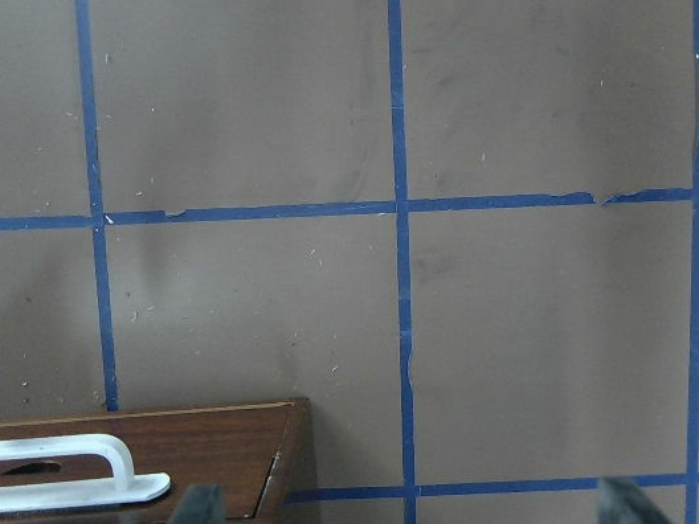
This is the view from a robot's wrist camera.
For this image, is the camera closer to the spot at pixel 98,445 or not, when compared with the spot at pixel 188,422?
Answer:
yes
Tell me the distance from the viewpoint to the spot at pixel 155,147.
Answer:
495mm
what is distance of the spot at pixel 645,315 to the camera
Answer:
502mm
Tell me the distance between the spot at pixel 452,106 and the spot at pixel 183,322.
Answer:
278mm
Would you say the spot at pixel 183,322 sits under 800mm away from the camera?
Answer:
yes
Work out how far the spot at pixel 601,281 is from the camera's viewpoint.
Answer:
500mm
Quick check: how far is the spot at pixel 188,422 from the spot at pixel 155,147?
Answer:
219mm
